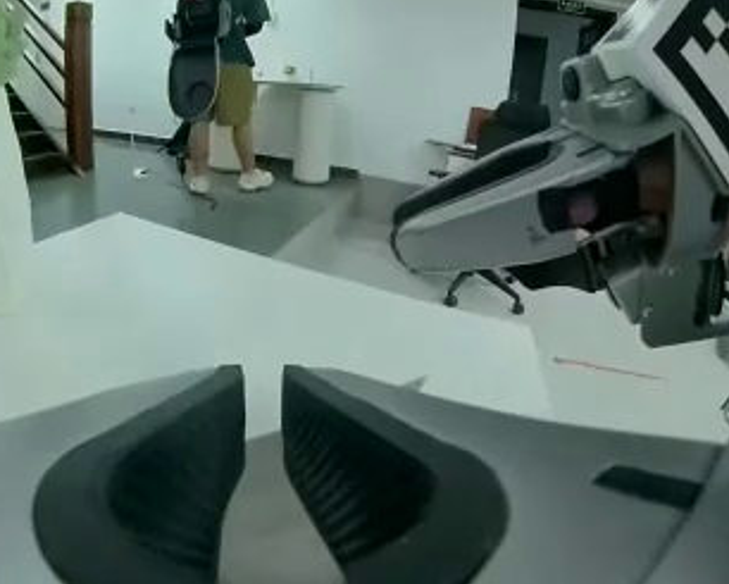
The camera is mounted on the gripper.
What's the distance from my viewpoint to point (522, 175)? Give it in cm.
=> about 15.8 cm
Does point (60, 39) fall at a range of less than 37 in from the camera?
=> no
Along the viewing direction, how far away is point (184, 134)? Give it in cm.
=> about 275.4 cm
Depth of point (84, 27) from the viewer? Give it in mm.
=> about 1476 mm
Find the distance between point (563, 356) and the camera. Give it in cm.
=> about 175.4 cm
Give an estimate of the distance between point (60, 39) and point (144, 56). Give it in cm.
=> about 108.0 cm
